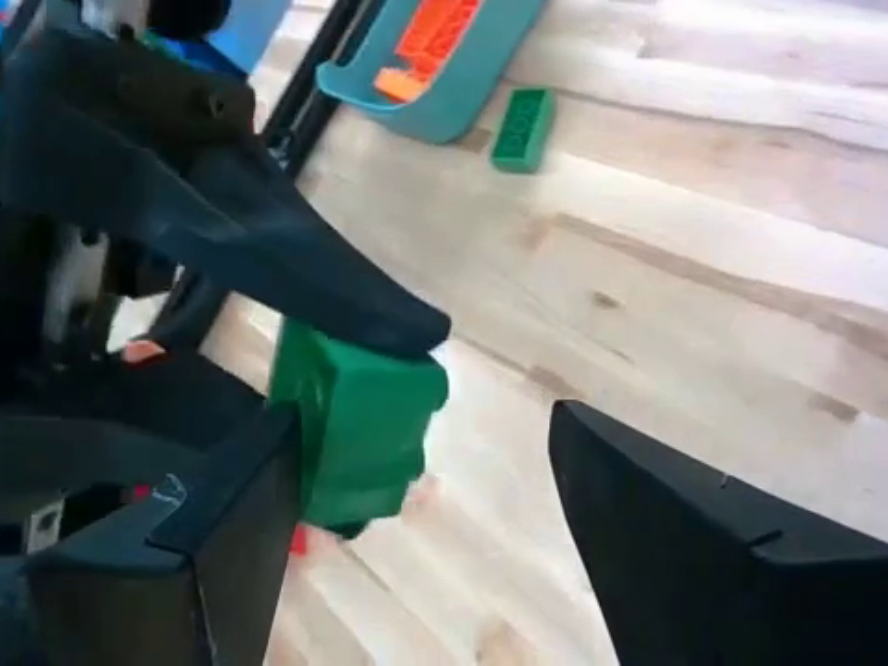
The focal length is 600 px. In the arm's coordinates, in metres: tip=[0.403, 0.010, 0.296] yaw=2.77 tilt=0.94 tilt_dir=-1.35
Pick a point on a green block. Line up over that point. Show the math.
Green block: pixel (369, 396)
Where the gripper would land: (441, 430)
Gap right in the image ~ -0.002 m
Gap up in the image ~ 0.003 m
Image right, in the arm's axes = (cos(yaw), sin(yaw)) = (cos(2.77), sin(2.77)) = (-0.932, 0.363)
Image up, in the arm's axes = (-sin(yaw), cos(yaw)) = (-0.363, -0.932)
Move = gap right * image right + gap up * image up = -0.002 * (-0.932, 0.363) + 0.003 * (-0.363, -0.932) = (0.001, -0.004) m
New position = tip + move = (0.403, 0.010) + (0.001, -0.004) = (0.404, 0.006) m
Distance to move = sqrt(0.001**2 + (-0.004)**2) = 0.004 m
Lined up already (within 0.02 m)? 0.004 < 0.02, so yes
